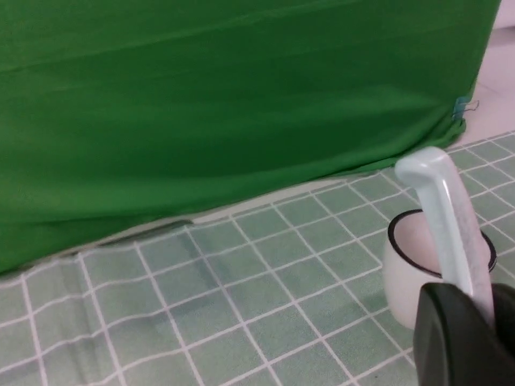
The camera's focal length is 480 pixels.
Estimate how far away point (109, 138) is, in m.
0.402
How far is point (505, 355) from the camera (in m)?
0.089
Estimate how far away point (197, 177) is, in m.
0.467
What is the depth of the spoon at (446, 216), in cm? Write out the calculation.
Real span ≈ 3.9 cm
Endpoints: (417, 151), (493, 320)
Span in the image = √((493 - 417)² + (320 - 151)²) = 185 px
Depth = focal length × real span / span in the image = 480 × 3.9 / 185 = 10.1 cm
